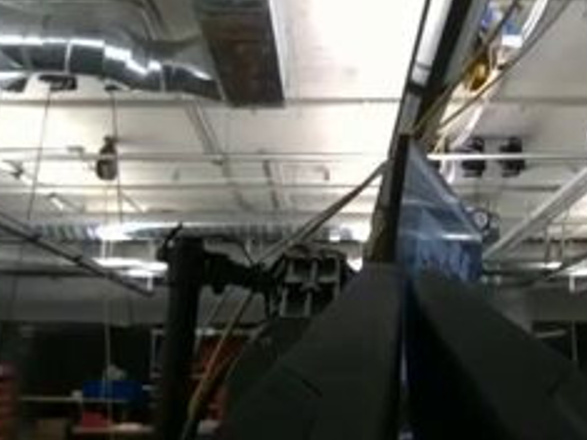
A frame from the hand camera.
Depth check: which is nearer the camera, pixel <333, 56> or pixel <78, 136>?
pixel <333, 56>
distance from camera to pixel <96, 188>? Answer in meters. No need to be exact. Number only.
5.8
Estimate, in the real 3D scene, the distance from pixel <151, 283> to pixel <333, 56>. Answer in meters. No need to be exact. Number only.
2.6
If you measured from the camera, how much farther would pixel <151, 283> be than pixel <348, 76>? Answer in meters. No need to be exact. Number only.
1.7
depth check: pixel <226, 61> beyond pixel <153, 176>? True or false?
false
